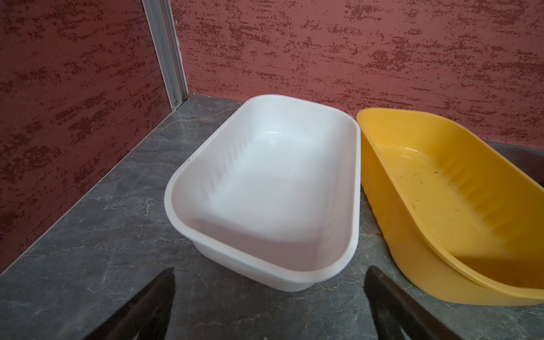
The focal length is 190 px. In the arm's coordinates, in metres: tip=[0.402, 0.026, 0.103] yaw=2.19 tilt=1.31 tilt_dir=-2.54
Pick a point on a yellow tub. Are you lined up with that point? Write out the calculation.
Yellow tub: at (458, 207)
Where the gripper would land if lowered straight down: (260, 326)
Offset right in the image ~ 0.262 m
Offset up in the image ~ 0.121 m
Image right, in the arm's axes = (cos(yaw), sin(yaw)) = (cos(2.19), sin(2.19)) = (-0.580, 0.814)
Image up, in the arm's axes = (-sin(yaw), cos(yaw)) = (-0.814, -0.580)
Move = offset right * image right + offset up * image up = 0.262 * (-0.580, 0.814) + 0.121 * (-0.814, -0.580) = (-0.250, 0.143) m
Goal = tip + move = (0.402, 0.026) + (-0.250, 0.143) = (0.152, 0.169) m
Length of the move = sqrt((-0.250)**2 + 0.143**2) = 0.288 m
Lined up (within 0.02 m)? 0.288 >= 0.02, so no
